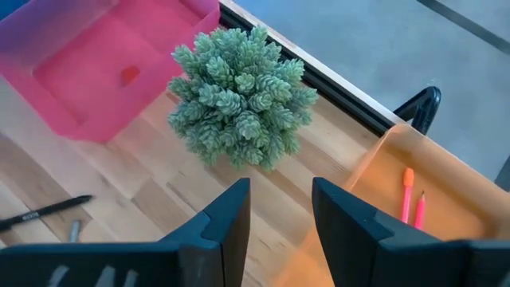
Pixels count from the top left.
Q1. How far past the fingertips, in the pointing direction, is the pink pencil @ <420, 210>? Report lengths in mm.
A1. Close to 180 mm.

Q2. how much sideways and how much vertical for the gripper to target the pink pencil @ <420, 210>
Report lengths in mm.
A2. Move 192 mm right and 137 mm down.

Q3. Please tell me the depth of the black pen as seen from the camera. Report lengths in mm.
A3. 324 mm.

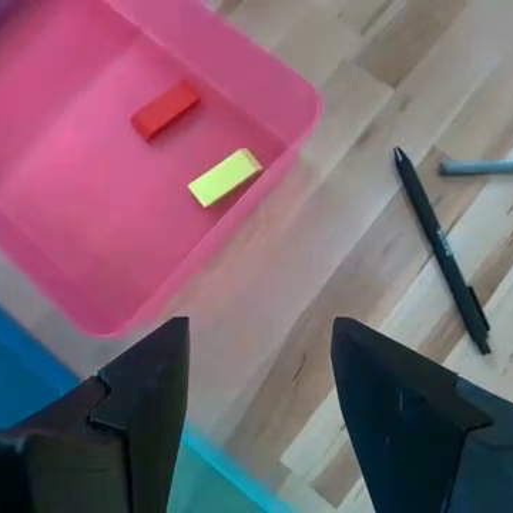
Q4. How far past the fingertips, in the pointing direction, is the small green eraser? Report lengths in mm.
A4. Close to 216 mm.

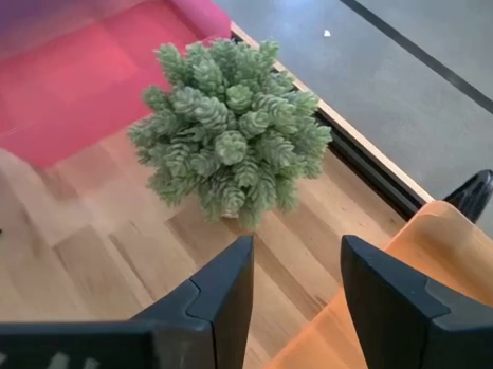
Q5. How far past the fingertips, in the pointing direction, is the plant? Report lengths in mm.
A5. Close to 117 mm.

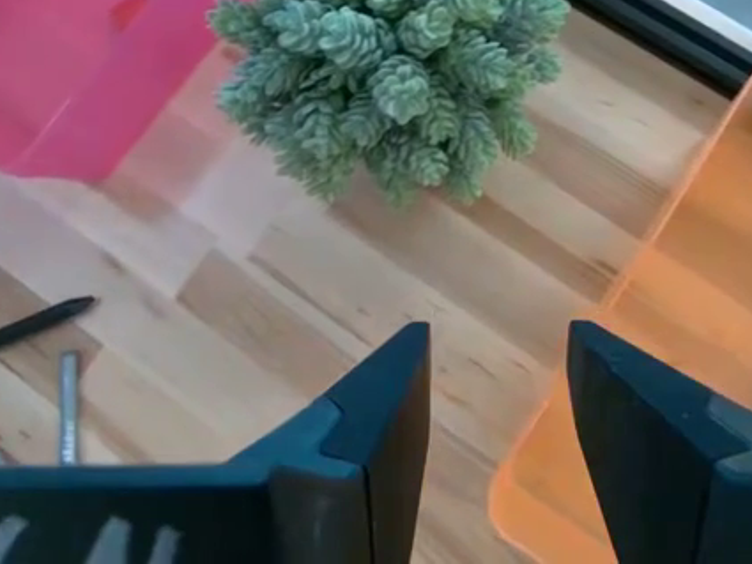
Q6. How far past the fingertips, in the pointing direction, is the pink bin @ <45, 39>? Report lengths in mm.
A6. Close to 286 mm.

